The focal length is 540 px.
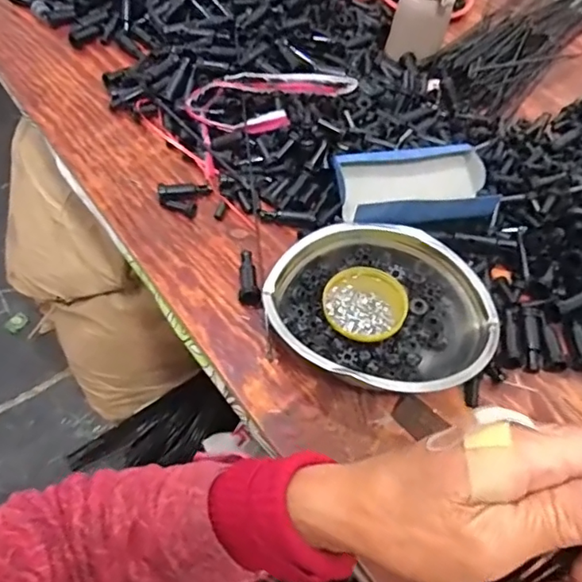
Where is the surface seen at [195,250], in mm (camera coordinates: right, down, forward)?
(-113, -48, 633)

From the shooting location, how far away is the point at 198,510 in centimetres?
28.3

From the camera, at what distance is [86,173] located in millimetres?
689

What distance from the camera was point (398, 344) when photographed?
56.6cm

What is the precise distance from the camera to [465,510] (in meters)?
0.22

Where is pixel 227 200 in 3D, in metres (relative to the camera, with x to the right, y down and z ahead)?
(-0.081, -0.114, 0.673)

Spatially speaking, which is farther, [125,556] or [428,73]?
[428,73]

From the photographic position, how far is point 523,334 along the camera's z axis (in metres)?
0.59

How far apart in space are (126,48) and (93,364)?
665 millimetres

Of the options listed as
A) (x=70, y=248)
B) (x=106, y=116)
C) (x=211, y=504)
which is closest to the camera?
(x=211, y=504)

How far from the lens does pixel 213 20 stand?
2.665 ft

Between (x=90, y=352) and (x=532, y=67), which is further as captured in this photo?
(x=90, y=352)

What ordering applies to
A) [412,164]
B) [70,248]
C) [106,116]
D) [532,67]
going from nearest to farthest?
[412,164] < [106,116] < [532,67] < [70,248]

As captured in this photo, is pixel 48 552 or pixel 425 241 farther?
pixel 425 241

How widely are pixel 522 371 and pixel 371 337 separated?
0.535 ft

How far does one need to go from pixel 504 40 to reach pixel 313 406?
0.70 meters

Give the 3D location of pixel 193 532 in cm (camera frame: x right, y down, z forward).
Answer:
(-5.1, 12.5, 28.2)

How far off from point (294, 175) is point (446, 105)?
0.870 ft

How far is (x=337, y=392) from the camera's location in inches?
21.47

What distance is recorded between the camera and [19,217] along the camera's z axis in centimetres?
109.6

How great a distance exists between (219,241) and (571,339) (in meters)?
0.40

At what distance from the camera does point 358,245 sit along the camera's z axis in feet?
1.98

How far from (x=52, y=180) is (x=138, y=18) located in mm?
329
